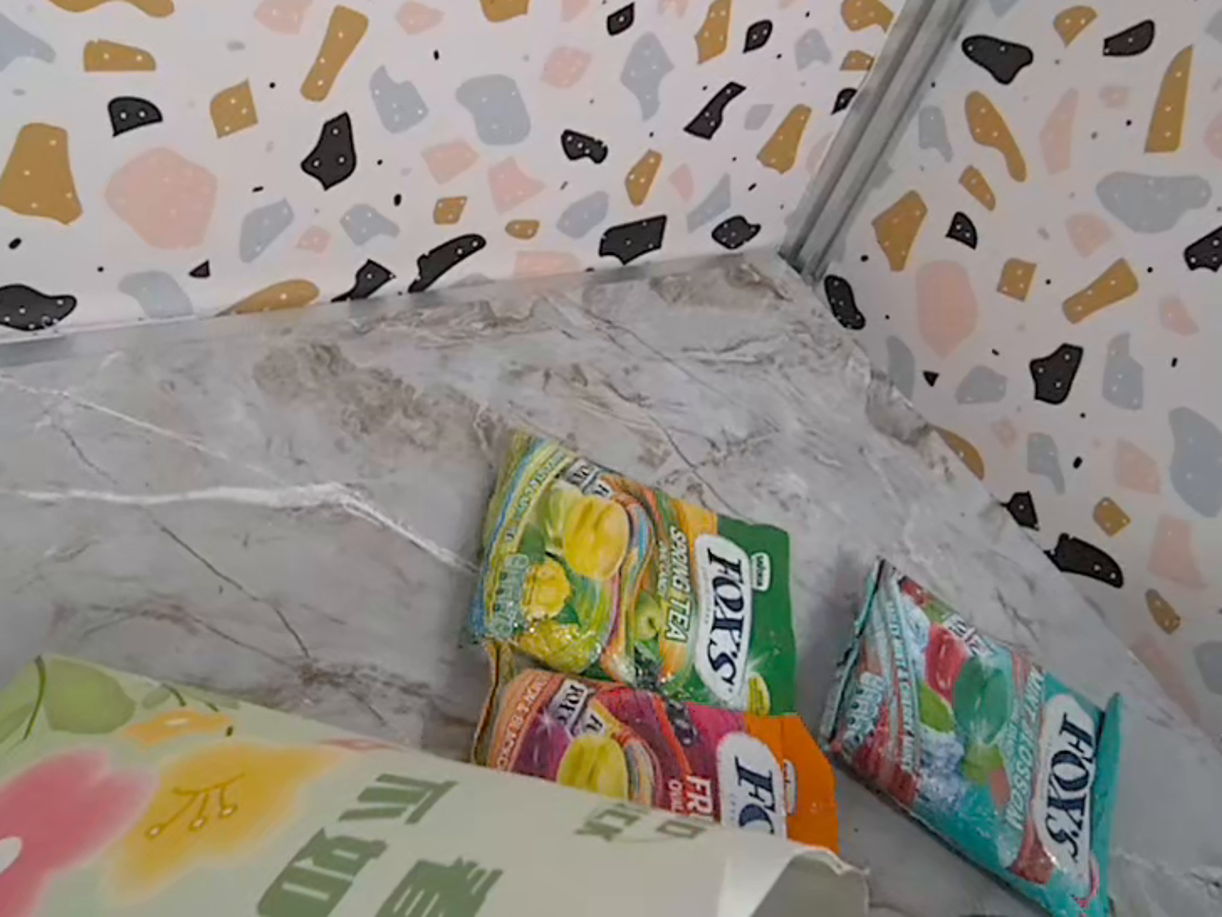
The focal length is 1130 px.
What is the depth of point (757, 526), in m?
0.61
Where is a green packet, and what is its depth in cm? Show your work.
Position in the image: (630, 586)
Endpoints: (484, 529), (794, 649)
Size in pixels = √((794 - 484)² + (649 - 529)²) = 332 px
Actual size ≈ 16.6 cm
Distance from the camera = focal length × actual size / size in pixels = 1130 × 16.6 / 332 = 56.5 cm
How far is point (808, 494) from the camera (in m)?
0.66
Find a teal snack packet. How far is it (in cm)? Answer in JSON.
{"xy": [966, 733], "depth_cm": 52.9}
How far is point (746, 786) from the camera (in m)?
0.47
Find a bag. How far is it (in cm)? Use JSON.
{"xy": [642, 746], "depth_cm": 46.7}
